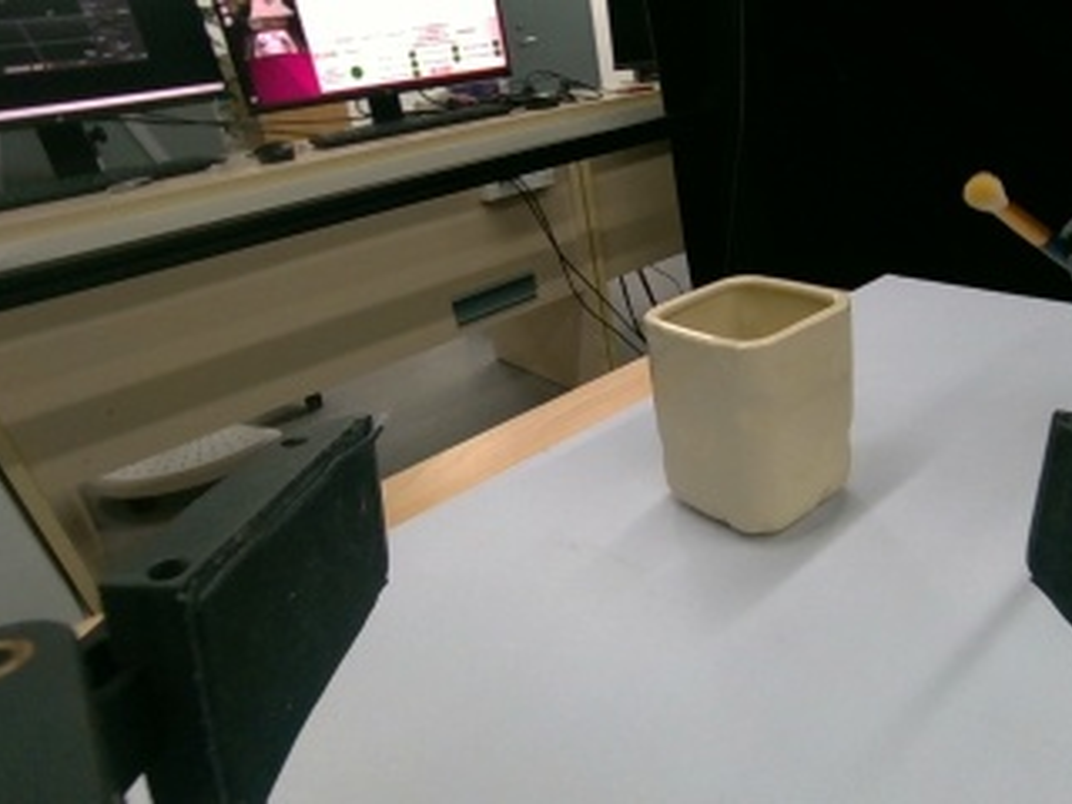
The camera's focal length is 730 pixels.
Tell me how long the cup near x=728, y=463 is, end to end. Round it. Around 13 cm.
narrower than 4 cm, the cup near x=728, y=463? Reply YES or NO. NO.
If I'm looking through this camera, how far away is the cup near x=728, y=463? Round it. Around 34 cm.
